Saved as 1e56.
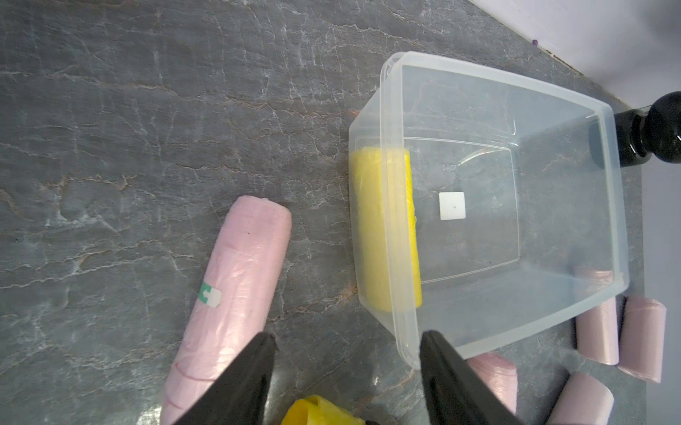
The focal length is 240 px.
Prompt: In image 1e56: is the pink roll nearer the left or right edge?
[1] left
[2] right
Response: 1

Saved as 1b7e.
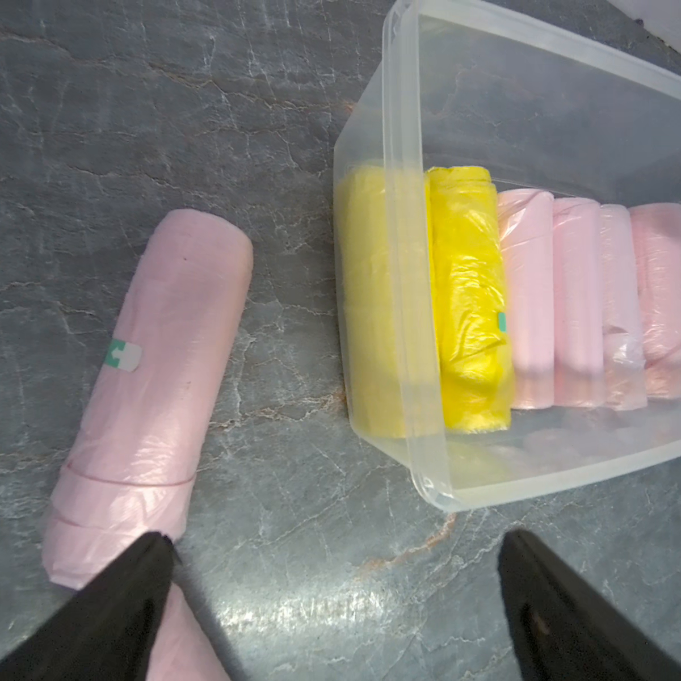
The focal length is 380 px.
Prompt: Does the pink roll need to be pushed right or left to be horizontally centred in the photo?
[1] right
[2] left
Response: 2

